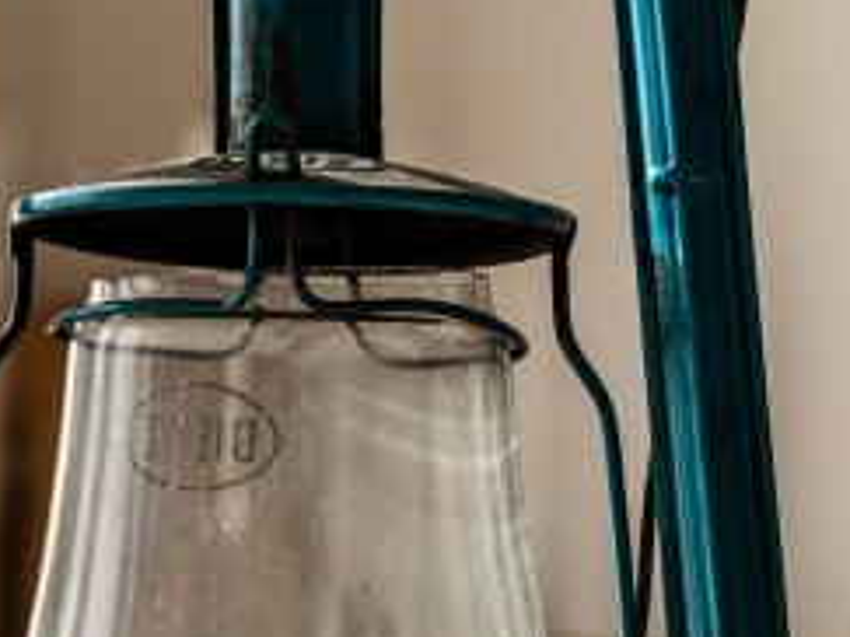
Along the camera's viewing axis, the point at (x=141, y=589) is 1.09 meters out.
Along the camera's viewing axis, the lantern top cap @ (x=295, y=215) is 1.08 meters out.
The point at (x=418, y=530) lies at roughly 1.10 meters from the camera.
